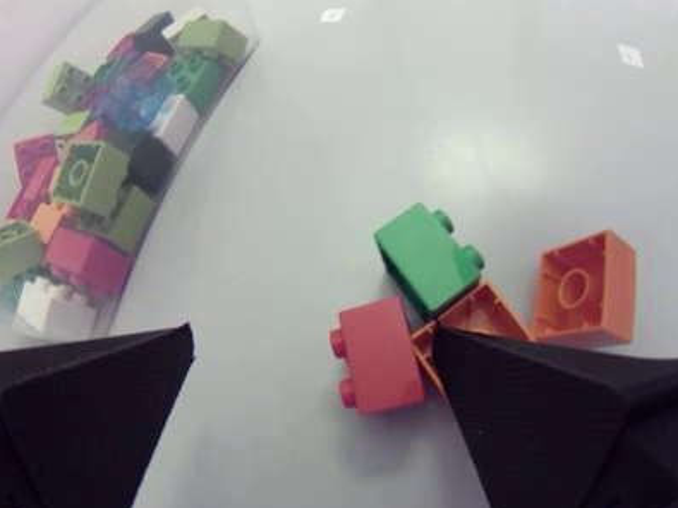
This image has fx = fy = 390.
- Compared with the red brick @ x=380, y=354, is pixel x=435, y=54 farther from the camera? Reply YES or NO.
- YES
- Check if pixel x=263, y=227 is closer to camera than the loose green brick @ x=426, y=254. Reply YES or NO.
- NO
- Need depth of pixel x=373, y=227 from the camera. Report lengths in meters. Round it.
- about 0.16m
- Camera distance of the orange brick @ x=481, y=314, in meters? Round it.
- about 0.12m
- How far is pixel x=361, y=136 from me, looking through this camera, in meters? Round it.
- about 0.18m
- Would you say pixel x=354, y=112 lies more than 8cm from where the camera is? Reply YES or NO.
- YES
